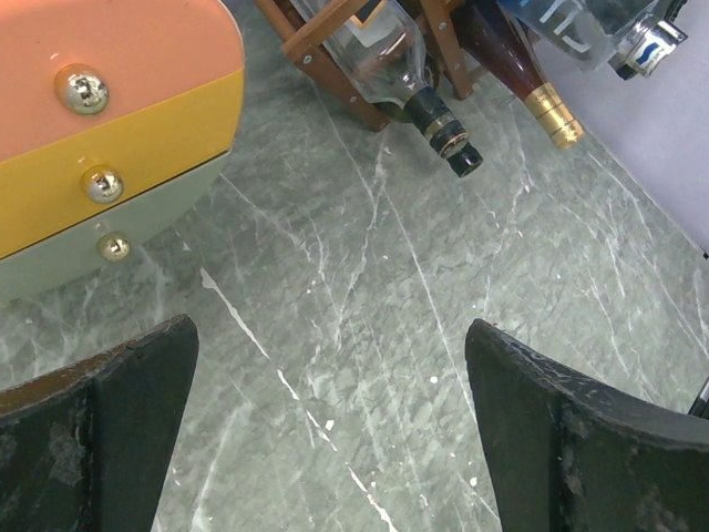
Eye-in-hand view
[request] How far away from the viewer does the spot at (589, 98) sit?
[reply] 29.5 in
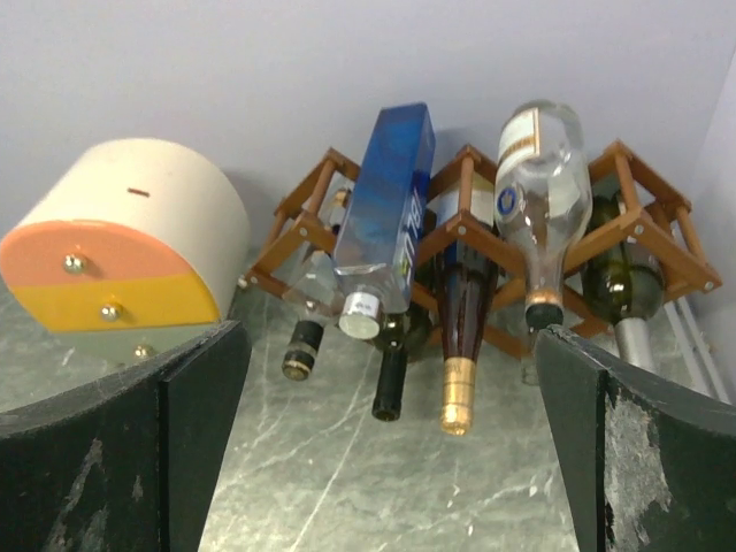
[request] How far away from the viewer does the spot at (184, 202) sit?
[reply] 23.0 in
